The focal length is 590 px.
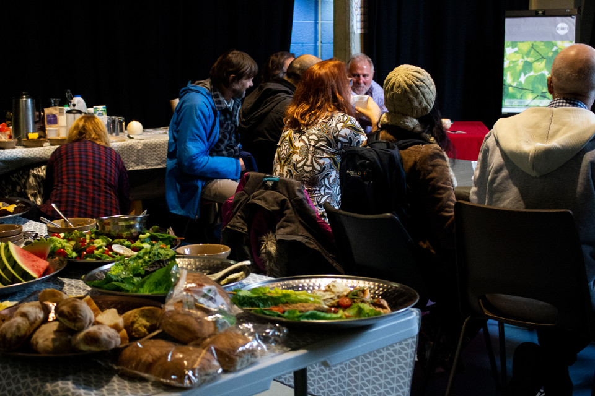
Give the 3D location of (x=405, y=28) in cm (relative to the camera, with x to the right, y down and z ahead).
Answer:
(126, -199, 687)

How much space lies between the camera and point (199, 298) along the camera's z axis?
1.01m

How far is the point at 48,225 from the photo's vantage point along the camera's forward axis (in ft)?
6.11

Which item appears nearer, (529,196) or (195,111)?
(529,196)

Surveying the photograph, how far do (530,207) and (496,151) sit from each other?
0.24 m

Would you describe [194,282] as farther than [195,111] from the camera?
No

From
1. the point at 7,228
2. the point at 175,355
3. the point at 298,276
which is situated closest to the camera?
the point at 175,355

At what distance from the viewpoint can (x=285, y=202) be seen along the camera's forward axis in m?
2.25

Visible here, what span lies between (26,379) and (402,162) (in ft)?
4.91

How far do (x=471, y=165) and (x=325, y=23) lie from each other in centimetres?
364

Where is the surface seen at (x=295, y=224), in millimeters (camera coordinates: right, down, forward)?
(-8, 101, 2240)

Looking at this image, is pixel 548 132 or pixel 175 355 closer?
pixel 175 355

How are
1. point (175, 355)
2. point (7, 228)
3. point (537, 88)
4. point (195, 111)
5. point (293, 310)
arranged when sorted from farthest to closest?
point (537, 88) → point (195, 111) → point (7, 228) → point (293, 310) → point (175, 355)

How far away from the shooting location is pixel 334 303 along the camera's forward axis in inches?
45.2

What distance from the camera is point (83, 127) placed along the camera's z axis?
3359mm

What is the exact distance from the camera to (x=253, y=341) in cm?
97

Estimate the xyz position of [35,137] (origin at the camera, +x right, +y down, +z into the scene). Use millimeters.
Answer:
(-1707, -393, 3812)

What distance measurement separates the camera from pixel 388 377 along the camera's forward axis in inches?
62.4

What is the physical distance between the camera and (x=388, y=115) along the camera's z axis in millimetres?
2309

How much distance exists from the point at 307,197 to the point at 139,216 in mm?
742

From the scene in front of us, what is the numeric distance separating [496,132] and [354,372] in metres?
1.00

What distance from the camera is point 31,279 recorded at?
1.36 meters

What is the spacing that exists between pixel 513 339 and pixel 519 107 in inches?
184
